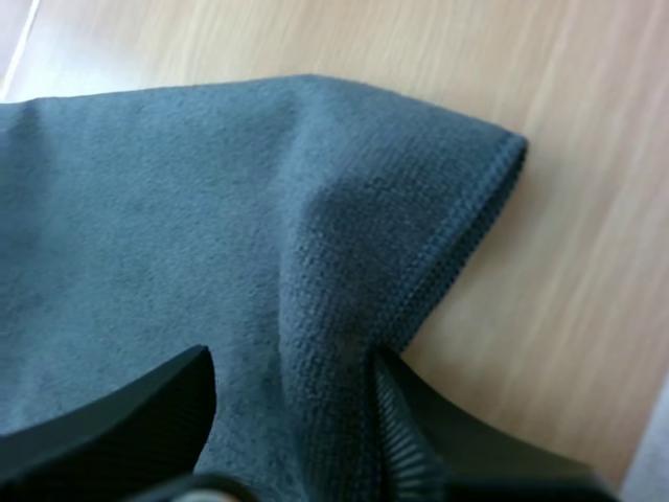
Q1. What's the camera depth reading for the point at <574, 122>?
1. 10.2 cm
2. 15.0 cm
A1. 1. 10.2 cm

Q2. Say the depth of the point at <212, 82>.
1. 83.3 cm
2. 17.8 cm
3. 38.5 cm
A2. 2. 17.8 cm

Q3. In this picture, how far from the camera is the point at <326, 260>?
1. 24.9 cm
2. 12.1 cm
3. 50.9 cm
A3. 2. 12.1 cm

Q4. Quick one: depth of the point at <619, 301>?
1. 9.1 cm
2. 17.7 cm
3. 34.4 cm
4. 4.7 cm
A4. 1. 9.1 cm

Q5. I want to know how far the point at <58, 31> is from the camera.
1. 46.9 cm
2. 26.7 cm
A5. 2. 26.7 cm

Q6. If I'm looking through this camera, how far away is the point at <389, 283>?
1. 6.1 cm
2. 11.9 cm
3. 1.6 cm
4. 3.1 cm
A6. 2. 11.9 cm

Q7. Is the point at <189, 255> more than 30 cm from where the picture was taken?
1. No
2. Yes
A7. 1. No

